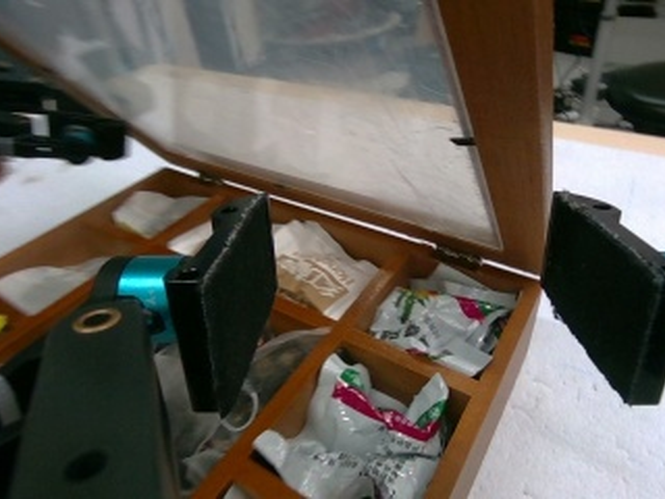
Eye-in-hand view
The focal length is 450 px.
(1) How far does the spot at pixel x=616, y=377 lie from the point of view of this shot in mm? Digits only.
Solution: 79
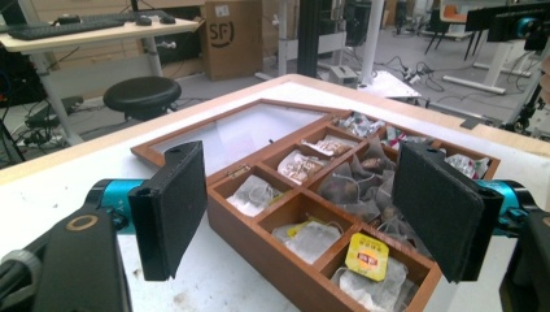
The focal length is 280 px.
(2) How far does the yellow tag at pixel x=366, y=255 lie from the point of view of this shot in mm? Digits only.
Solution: 204
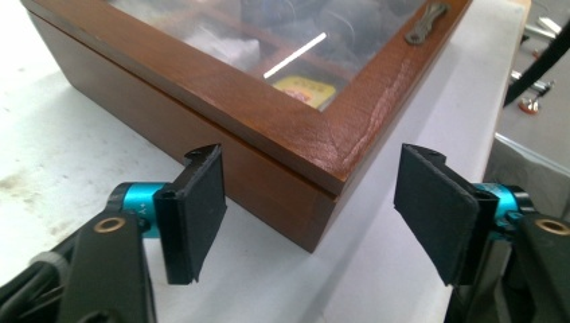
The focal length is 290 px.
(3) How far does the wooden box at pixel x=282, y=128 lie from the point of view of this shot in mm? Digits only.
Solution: 102
